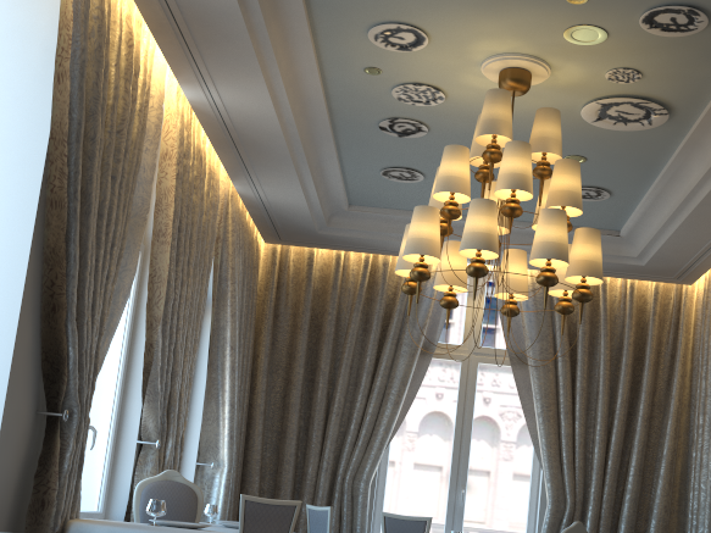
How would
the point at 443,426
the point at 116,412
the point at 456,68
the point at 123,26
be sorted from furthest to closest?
the point at 443,426 > the point at 116,412 > the point at 456,68 > the point at 123,26

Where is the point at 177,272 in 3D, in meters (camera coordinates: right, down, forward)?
(-1.45, 0.05, 8.87)

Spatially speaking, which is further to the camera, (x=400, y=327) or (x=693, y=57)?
(x=400, y=327)

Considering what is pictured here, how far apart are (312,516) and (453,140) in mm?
3937

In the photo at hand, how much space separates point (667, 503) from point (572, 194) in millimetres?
5712

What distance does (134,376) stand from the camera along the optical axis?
8.84 metres

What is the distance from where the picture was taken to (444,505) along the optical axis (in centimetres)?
1859

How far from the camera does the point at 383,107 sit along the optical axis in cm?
890

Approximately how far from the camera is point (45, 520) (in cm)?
616

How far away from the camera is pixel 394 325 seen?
1236cm

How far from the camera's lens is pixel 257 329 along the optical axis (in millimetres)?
12475

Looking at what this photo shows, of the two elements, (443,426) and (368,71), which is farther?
(443,426)

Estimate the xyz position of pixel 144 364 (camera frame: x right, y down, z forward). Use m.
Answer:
(-1.69, 0.78, 8.66)

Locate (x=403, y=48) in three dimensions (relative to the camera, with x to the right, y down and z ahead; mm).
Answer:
(336, -1526, 7710)

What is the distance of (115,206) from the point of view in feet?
23.0

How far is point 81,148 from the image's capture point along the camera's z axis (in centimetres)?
636

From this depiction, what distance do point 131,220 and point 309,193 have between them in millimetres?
3218

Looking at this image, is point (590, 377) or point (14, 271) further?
point (590, 377)

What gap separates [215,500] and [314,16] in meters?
5.53

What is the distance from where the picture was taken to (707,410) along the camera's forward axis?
36.9 feet

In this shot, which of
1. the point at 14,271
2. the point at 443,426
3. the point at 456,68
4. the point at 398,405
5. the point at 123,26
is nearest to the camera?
the point at 14,271

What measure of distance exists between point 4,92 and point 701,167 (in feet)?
18.2

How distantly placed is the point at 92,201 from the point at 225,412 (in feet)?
15.6
